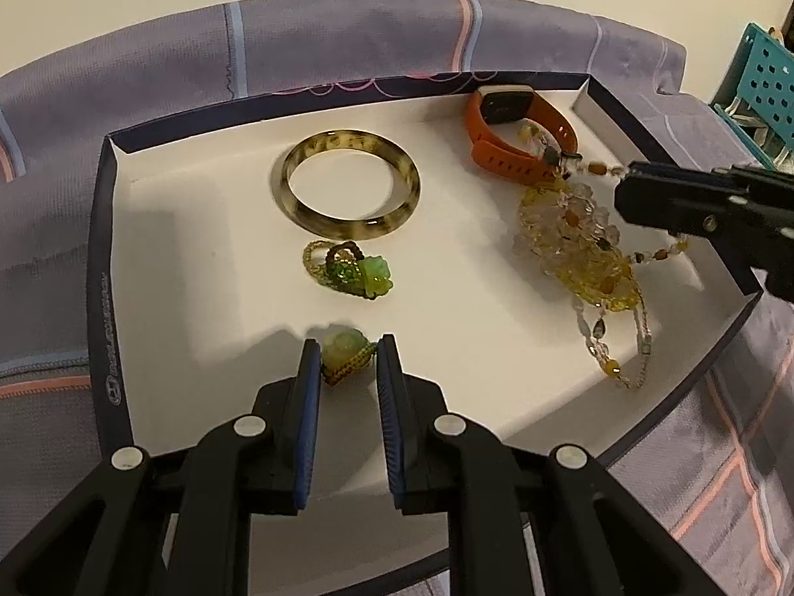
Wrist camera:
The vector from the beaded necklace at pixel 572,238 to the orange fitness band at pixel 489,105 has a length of 9.2 cm.
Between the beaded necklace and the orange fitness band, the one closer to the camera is the beaded necklace.
